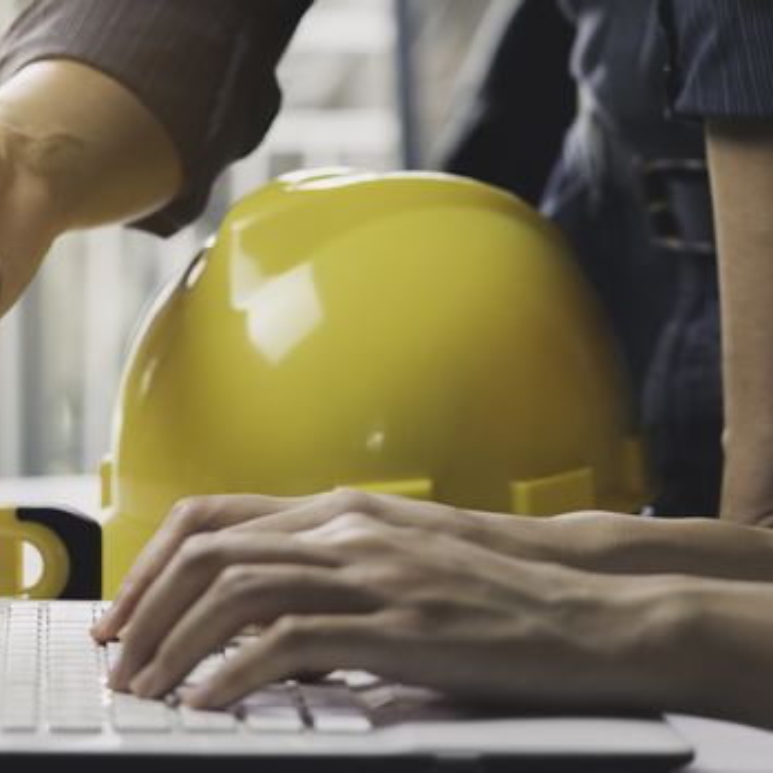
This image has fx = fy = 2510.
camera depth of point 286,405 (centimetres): 114.0
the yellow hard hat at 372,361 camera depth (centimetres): 113.4
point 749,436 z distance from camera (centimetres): 106.8
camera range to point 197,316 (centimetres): 119.1
